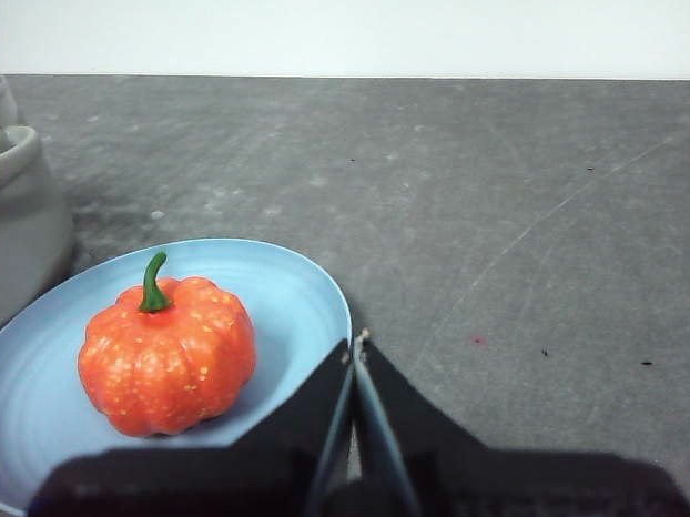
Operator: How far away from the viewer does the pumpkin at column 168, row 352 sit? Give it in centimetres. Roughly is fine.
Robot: 23 centimeters.
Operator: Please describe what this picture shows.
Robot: The picture shows an orange pumpkin with a green stem on a light blue plate, set on a scuffed grey surface, with part of a pale grey container at the left and dark gripper fingers in the foreground.
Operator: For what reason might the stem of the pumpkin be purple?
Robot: The stem is green, not purple.
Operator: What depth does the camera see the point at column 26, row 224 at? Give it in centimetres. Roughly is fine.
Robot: 29 centimeters.
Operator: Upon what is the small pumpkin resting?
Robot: The small pumpkin is resting on a light blue plate.
